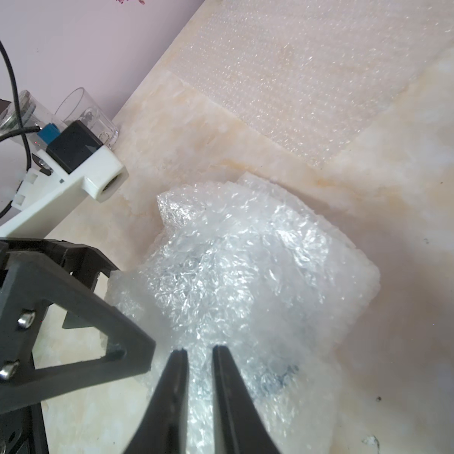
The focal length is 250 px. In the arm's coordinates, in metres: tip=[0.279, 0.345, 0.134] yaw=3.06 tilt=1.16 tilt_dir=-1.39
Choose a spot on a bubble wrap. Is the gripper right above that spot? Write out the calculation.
Bubble wrap: pixel (305, 65)
Spot straight below the gripper: (288, 390)
Offset right in the picture ≈ 0.088 m
Offset up in the picture ≈ 0.316 m
Picture right, in the arm's axes = (cos(yaw), sin(yaw)) = (cos(3.06), sin(3.06)) = (-0.997, 0.082)
Picture up, in the arm's axes = (-sin(yaw), cos(yaw)) = (-0.082, -0.997)
Move = offset right × picture right + offset up × picture up = 0.088 × (-0.997, 0.082) + 0.316 × (-0.082, -0.997) = (-0.114, -0.308) m
New position = tip + move = (0.279, 0.345) + (-0.114, -0.308) = (0.165, 0.037) m
Distance to move = √((-0.114)² + (-0.308)²) = 0.328 m
Lined up (within 0.02 m)? 0.328 ≥ 0.02, so no
